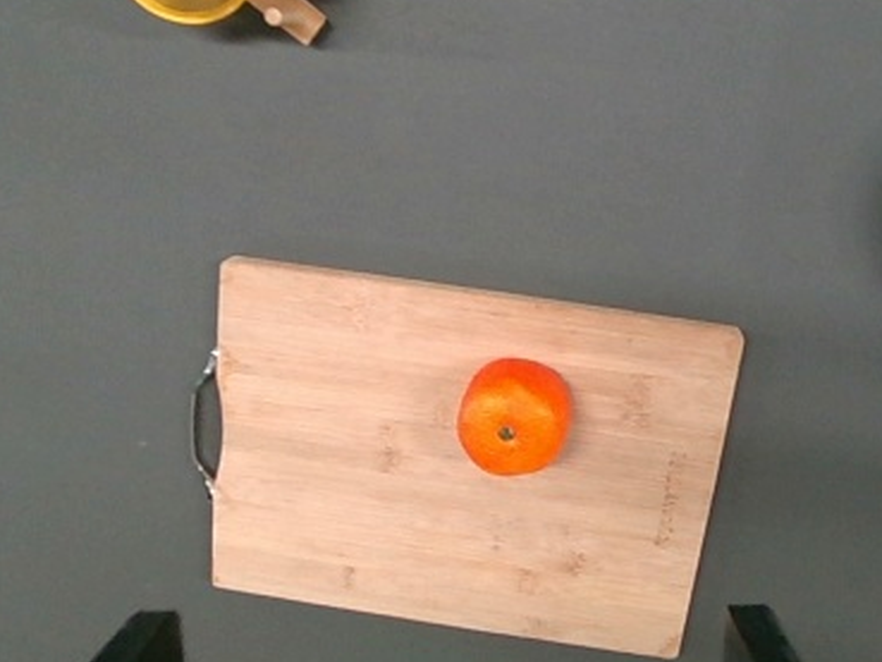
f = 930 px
The orange and the cutting board: which one is nearer to the camera?
orange
Before I do anything, I need to know how wide the orange is. I need it in cm. Leave out the unit.
6.6
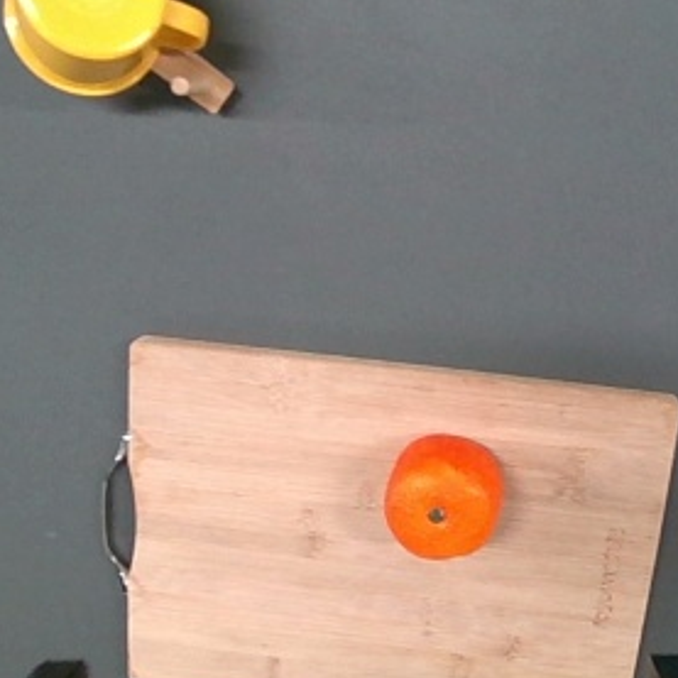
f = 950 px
The cutting board and the orange: which one is nearer to the camera?
orange
